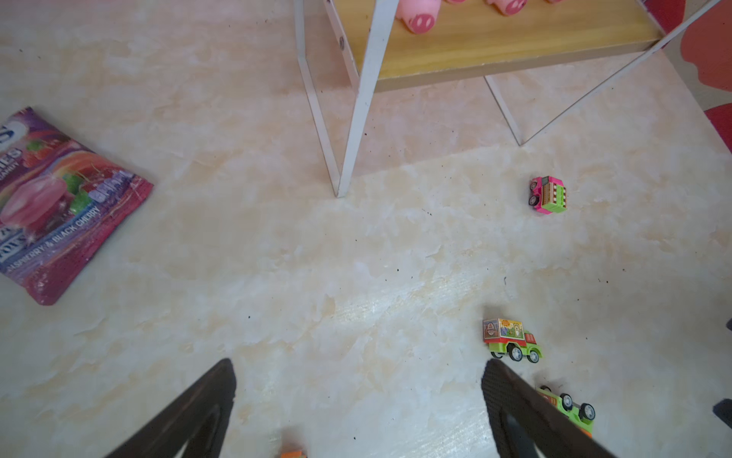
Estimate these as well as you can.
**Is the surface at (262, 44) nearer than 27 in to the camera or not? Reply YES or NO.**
YES

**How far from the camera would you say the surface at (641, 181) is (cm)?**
39.6 cm

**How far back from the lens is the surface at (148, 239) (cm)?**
26.4 cm

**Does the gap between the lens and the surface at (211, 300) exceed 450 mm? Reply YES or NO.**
NO

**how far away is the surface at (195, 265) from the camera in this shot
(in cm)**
26.4 cm

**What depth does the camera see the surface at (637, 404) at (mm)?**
292 mm

